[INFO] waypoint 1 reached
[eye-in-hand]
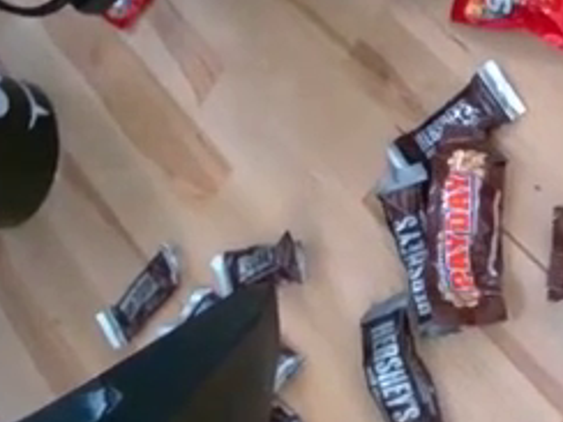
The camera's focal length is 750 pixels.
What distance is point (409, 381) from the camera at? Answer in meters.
around 0.37 m
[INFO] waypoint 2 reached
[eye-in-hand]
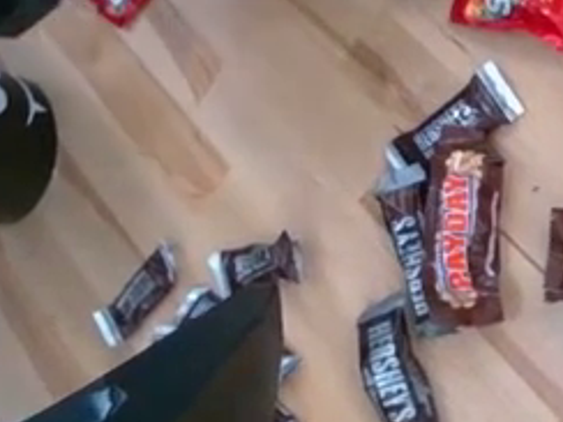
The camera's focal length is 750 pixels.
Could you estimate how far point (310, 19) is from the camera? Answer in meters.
around 0.44 m
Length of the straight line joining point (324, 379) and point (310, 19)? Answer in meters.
around 0.21 m
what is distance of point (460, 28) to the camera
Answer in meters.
around 0.38 m
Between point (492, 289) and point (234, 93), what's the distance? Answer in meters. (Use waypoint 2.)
around 0.21 m
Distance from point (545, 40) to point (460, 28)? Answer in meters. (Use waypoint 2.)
around 0.05 m
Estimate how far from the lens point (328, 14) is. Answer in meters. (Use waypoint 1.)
around 0.43 m
